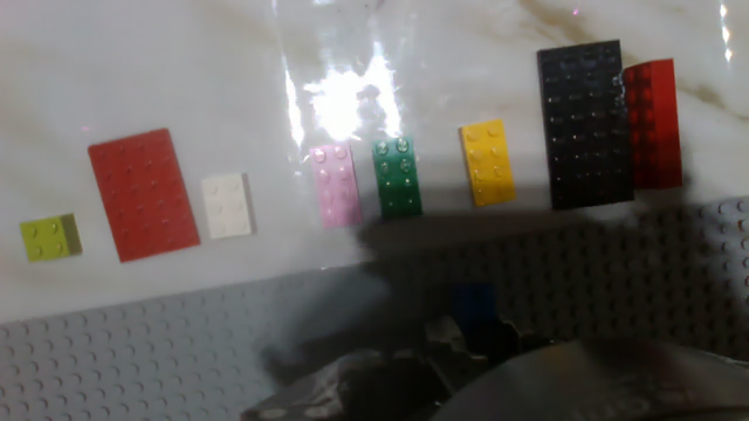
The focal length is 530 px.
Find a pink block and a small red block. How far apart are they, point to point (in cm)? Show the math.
Pink block: pixel (336, 191), depth ≈ 20.6 cm
Small red block: pixel (134, 161), depth ≈ 20.7 cm
Gap in the image plane ≈ 8.0 cm
Depth gap = 20.7 − 20.6 = 0.1 cm
Straight-line distance = √(gap in the image plane² + depth gap²) = √(8.0² + 0.1²) = 8.0 cm
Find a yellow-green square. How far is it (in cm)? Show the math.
Location: (50, 234)
Edge pixels: (47, 219), (55, 259)
Size in pixels = √((55 − 47)² + (259 − 219)²) = 41 px
Actual size ≈ 1.6 cm
Distance from the camera = focal length × actual size ÷ size in pixels = 530 × 1.6 ÷ 41 = 20.7 cm
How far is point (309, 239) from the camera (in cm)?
21.4
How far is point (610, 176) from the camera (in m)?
0.211
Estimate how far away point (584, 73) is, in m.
0.207
